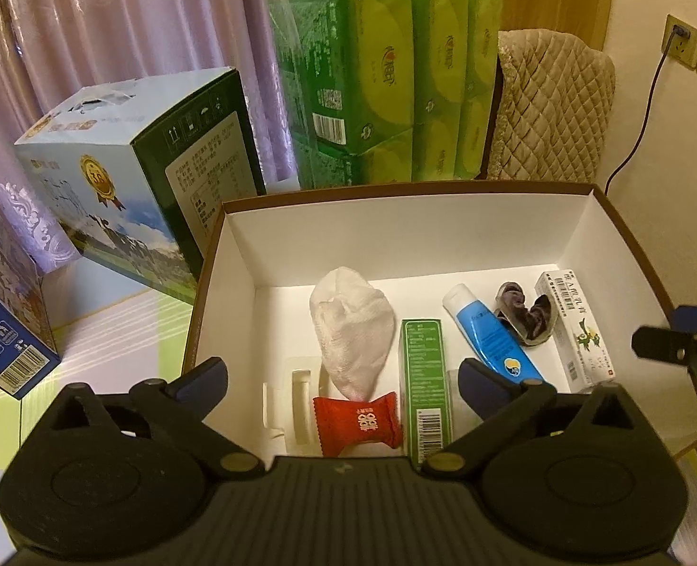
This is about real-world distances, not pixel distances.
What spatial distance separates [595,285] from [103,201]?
46.4 cm

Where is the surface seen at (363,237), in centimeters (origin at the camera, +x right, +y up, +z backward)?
(1.3, 3.9, -30.5)

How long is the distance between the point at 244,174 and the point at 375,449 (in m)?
0.26

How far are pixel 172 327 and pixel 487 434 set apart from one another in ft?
1.10

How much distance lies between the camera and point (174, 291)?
337mm

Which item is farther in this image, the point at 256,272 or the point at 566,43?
the point at 566,43

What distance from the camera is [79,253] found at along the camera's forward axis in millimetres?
396

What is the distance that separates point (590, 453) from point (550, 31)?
24.53 inches

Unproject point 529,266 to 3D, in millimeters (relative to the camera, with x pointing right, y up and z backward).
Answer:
(200, 18, -354)

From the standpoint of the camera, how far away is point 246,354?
29.7 centimetres

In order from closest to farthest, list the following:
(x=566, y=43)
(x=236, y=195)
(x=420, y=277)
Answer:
1. (x=236, y=195)
2. (x=420, y=277)
3. (x=566, y=43)

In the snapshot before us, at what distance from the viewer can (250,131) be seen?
0.972 feet

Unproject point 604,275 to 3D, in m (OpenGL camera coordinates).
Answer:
(0.241, 0.005, -0.270)

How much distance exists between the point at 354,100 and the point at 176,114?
130 mm

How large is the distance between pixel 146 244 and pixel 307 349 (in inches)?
6.85

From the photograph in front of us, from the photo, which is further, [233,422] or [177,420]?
[233,422]

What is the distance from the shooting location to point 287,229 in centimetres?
29.0

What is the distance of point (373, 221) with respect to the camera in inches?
11.43

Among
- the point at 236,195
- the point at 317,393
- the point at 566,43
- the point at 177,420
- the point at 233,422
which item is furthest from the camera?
the point at 566,43

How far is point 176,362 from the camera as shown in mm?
307

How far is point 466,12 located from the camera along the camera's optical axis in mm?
245

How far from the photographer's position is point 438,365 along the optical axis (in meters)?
0.24

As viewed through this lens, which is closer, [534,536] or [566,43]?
[534,536]
